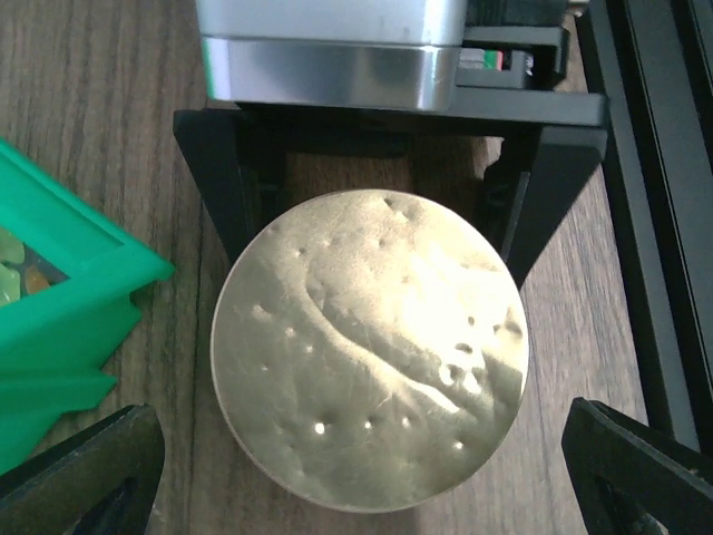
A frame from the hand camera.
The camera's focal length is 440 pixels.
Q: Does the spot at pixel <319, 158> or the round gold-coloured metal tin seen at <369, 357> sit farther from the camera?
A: spot at pixel <319, 158>
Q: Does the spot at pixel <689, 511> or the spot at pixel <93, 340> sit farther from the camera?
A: spot at pixel <93, 340>
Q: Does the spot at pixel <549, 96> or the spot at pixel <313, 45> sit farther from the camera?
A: spot at pixel <549, 96>
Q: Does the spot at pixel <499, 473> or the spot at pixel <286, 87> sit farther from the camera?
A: spot at pixel <499, 473>
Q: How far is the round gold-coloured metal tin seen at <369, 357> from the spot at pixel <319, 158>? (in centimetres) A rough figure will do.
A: 11
